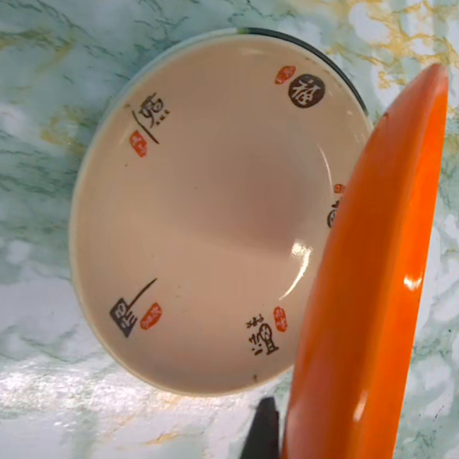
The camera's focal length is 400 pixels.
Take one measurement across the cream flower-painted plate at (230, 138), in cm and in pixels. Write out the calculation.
True span ≈ 14.5 cm
Opposite edges: (148, 382), (265, 31)
Span in pixels = √((265 − 148)² + (382 − 31)²) = 370 px
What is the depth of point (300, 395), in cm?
6.8
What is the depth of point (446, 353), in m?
0.329
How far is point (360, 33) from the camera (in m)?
0.221
